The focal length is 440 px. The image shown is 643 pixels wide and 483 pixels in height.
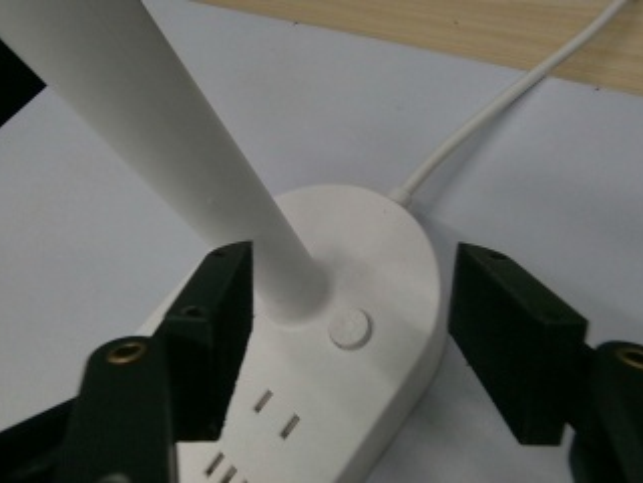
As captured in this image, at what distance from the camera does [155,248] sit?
239 mm

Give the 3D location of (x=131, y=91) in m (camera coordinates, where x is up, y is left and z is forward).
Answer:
(0.027, 0.034, 0.077)

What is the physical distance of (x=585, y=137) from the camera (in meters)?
0.190

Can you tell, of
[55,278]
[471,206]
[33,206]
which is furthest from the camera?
[33,206]

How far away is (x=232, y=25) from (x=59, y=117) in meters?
0.162

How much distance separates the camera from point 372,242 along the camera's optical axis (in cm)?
16.3

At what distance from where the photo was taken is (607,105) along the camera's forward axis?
0.195 meters

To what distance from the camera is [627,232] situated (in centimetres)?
16.5

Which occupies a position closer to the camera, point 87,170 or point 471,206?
point 471,206

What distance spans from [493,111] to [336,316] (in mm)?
128

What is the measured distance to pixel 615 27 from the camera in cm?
22.7

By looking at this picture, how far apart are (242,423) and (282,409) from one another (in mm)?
15

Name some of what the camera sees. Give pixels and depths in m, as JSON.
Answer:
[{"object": "round button", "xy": [350, 329], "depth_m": 0.145}, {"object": "white stem", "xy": [216, 159], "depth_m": 0.096}]

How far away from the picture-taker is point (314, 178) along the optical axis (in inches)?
8.99

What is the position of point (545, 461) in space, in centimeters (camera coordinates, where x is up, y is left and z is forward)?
(-6.9, -7.0, 13.7)

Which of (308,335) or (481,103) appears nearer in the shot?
(308,335)

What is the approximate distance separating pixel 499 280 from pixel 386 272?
0.071m

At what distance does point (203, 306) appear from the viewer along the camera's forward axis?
0.235 ft
